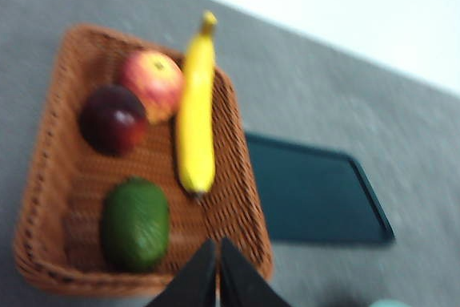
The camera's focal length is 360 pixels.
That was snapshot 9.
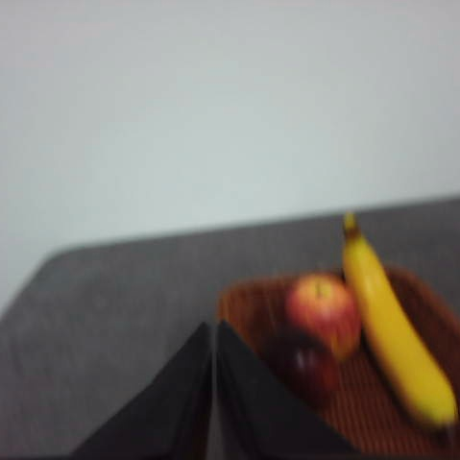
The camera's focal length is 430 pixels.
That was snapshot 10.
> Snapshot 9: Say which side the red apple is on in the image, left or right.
left
